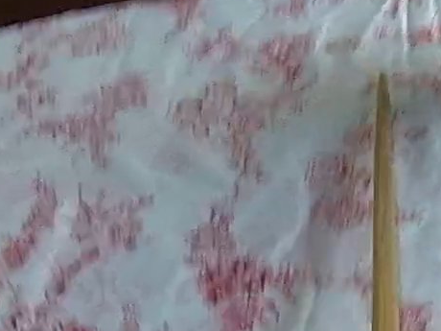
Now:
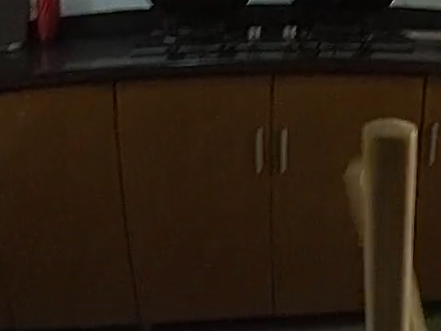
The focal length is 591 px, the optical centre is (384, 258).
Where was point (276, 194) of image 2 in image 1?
out of view
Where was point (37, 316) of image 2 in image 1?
hidden
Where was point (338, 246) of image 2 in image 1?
out of view
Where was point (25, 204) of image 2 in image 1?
out of view
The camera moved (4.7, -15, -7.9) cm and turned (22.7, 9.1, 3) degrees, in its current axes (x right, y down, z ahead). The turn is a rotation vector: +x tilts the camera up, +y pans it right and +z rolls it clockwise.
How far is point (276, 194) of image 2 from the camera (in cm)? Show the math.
Match in image 1: out of view, so can't triangulate
Estimated depth ≈ 144.7 cm
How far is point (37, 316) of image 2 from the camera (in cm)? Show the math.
Match in image 1: hidden, so can't triangulate
Estimated depth ≈ 141.5 cm
